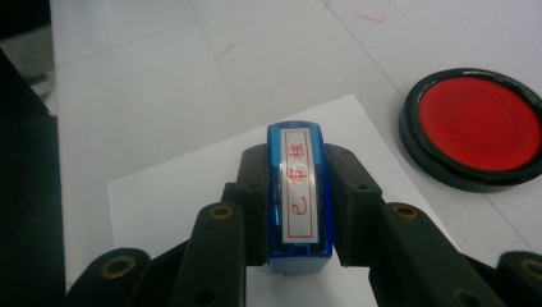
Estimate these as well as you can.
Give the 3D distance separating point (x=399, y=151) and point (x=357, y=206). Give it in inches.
~3.5 inches
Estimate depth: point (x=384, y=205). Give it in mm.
74 millimetres from the camera.
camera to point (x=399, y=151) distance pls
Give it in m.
The camera is 0.147 metres from point (x=399, y=151).
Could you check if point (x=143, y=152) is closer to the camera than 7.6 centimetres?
No
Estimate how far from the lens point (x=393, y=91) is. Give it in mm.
Approximately 165 millimetres.
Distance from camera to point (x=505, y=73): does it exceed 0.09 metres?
Yes
